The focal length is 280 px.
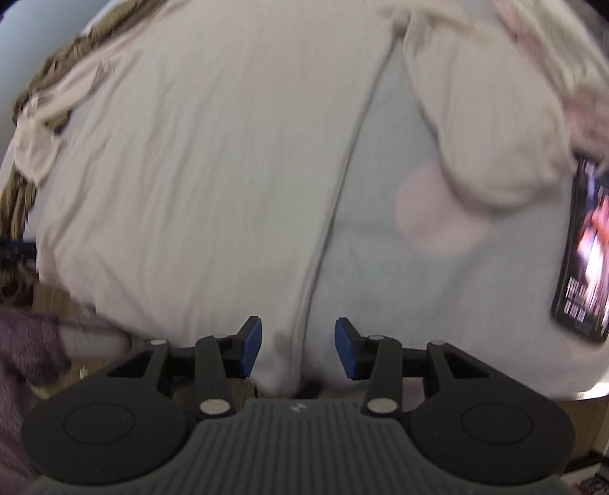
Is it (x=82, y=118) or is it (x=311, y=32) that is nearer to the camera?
(x=311, y=32)

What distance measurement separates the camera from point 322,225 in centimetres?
18.8

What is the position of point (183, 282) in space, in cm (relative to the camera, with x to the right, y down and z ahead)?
(-8.8, 2.0, 20.5)

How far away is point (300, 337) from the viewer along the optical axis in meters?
0.179

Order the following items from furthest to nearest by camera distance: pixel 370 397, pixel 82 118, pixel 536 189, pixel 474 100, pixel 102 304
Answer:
1. pixel 82 118
2. pixel 102 304
3. pixel 474 100
4. pixel 536 189
5. pixel 370 397

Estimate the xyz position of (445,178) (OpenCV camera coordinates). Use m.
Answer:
(0.102, -0.055, 0.176)

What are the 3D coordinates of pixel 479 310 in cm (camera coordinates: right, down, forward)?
(11.6, 3.4, 15.5)

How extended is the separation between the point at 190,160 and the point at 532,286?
0.287 m

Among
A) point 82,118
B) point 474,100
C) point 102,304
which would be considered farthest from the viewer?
point 82,118

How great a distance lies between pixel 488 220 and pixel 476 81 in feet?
0.457

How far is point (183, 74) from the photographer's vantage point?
0.266 m

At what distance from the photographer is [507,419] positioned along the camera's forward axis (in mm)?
45

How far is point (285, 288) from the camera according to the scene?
7.31 inches

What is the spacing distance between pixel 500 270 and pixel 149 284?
0.264 metres

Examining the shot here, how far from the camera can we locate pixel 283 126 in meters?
0.213

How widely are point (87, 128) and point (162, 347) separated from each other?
409mm

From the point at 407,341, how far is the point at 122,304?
23.8 cm

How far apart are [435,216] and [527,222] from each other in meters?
0.076

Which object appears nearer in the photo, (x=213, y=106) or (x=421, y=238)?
(x=421, y=238)

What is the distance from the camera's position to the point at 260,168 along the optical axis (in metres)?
0.208

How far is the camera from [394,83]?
20.1 cm

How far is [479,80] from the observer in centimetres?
18.5

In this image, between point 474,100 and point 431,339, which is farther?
point 474,100
